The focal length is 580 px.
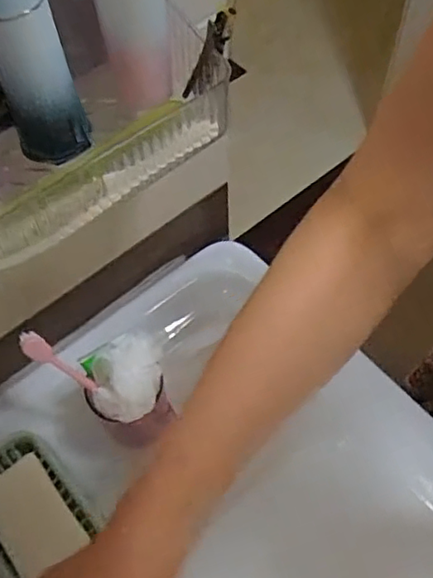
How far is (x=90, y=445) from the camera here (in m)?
0.554

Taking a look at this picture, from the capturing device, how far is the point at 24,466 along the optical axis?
530 mm

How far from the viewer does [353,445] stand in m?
0.556

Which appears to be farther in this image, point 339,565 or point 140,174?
point 339,565

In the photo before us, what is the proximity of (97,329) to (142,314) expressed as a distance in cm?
4.9

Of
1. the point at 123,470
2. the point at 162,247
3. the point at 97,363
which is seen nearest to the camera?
the point at 97,363

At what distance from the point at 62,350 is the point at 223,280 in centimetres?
18.3

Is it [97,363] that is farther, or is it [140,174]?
[97,363]

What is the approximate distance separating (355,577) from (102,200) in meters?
0.439

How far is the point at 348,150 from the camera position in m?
1.750

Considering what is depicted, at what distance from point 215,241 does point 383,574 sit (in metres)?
0.372

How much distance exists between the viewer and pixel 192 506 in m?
0.304

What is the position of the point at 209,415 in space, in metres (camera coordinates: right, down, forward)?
(-0.004, 0.067, 0.314)

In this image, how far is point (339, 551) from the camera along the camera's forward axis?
1.860 feet

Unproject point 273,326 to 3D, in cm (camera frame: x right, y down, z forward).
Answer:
(3.2, 2.1, 32.8)

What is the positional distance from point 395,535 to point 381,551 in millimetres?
20

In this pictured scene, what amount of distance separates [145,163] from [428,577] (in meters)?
0.457

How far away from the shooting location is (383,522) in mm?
562

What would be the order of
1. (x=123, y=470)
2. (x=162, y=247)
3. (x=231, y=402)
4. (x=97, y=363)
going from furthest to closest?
(x=162, y=247) > (x=123, y=470) > (x=97, y=363) > (x=231, y=402)

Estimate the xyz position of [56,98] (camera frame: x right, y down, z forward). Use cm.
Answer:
(-9.8, -11.8, 35.3)

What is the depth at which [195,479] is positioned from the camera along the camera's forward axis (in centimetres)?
30.7

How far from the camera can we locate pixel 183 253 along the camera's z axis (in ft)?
2.111

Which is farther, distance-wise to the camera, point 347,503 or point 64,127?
point 347,503
